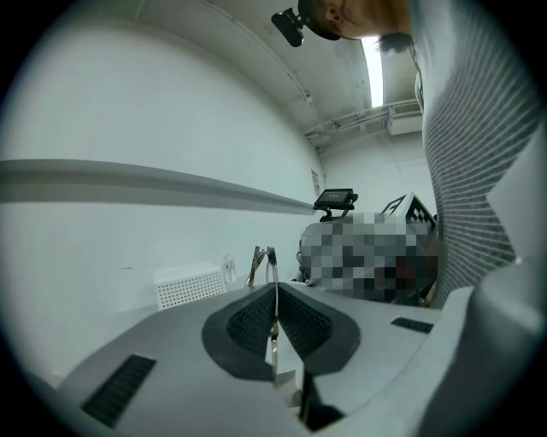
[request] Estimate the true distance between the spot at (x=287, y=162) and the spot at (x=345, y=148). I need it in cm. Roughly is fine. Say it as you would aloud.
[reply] Two hundred twenty-six centimetres
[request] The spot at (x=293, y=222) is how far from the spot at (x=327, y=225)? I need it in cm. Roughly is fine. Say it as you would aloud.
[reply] One hundred forty-six centimetres
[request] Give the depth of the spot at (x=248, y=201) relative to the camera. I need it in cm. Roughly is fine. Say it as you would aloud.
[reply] One hundred twenty centimetres
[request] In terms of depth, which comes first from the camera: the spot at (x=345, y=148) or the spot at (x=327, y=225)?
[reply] The spot at (x=327, y=225)
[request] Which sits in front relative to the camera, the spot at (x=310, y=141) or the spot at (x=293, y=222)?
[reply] The spot at (x=293, y=222)
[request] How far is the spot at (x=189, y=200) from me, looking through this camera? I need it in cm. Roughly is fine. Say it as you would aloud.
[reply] Seventy-eight centimetres
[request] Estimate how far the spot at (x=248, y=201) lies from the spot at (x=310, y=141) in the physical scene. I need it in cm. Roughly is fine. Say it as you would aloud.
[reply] Two hundred sixty-six centimetres
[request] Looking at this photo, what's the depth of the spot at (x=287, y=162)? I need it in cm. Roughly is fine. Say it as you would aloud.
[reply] One hundred seventy centimetres
